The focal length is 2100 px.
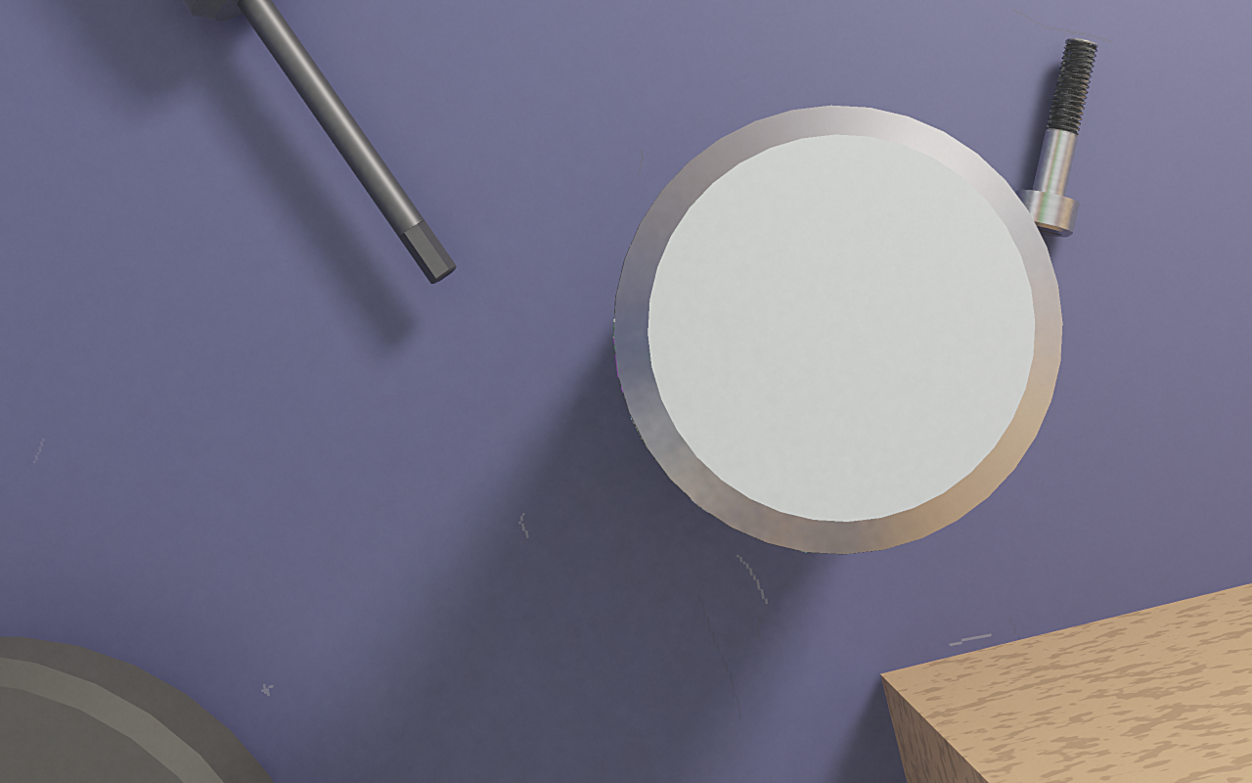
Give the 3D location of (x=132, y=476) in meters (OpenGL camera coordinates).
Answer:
(-0.089, -0.015, -0.378)

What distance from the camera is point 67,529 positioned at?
0.378 metres

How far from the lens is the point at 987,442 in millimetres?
244

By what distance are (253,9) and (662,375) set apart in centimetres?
15.4

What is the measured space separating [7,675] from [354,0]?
0.133 metres

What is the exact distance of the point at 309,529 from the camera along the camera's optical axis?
37.8 cm

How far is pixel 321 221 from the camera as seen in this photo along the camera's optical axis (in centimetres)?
37.9

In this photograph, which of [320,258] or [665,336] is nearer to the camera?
[665,336]

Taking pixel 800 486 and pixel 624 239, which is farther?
pixel 624 239

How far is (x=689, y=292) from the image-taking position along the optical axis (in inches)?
9.61

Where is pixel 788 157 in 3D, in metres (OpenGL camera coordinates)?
(0.019, 0.027, -0.244)

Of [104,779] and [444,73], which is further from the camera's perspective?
[444,73]

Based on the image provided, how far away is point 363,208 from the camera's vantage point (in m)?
0.379

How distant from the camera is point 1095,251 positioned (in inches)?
14.88

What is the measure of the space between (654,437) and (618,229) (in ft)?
0.448

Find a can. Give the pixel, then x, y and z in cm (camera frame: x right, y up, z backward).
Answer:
[837, 330], at (2.5, 0.7, -24.4)

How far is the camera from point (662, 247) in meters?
0.245

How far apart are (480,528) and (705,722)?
0.175 ft
